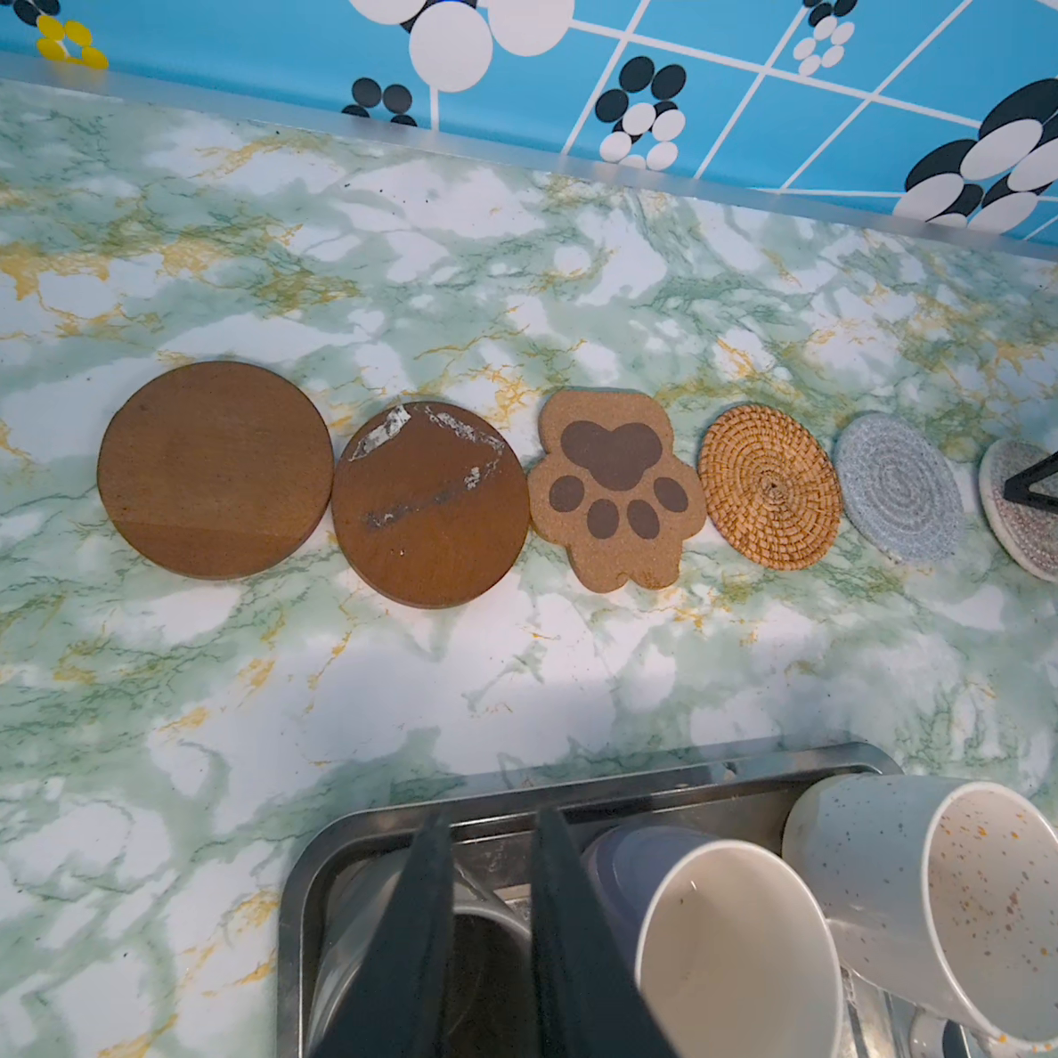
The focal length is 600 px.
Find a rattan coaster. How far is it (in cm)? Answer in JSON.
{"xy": [768, 486], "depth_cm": 39.5}
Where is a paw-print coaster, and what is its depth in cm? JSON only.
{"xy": [616, 491], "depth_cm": 36.4}
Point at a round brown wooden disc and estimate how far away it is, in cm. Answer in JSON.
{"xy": [215, 470], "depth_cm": 30.2}
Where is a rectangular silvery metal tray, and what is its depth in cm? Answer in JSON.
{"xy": [616, 786], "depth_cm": 30.6}
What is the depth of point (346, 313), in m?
0.362
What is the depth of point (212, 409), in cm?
31.1
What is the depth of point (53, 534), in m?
0.285
